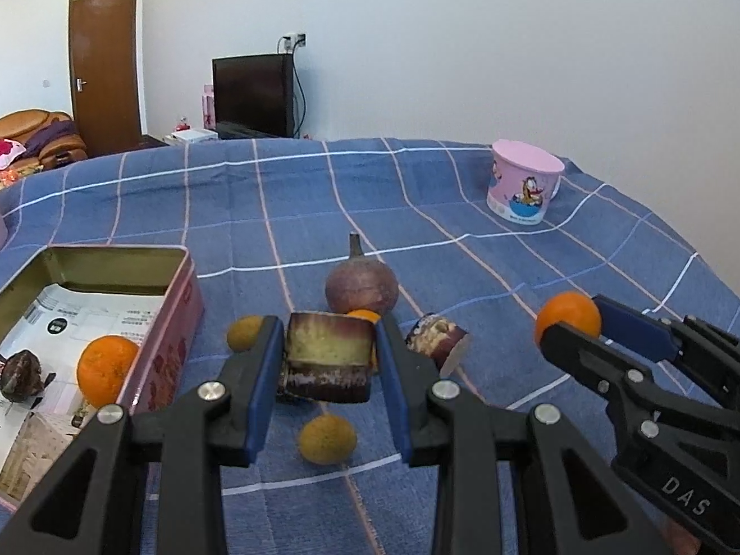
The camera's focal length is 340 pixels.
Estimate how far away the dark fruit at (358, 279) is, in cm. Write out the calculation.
Real size ≈ 4.6 cm
Opposite edges: (335, 267), (396, 300)
Size in pixels = sqrt((396 - 335)^2 + (300 - 267)^2) = 69 px
Depth = focal length * real size / size in pixels = 340 * 4.6 / 69 = 22.7 cm
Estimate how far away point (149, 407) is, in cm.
13.6
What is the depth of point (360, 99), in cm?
141.7
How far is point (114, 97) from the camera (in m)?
3.301
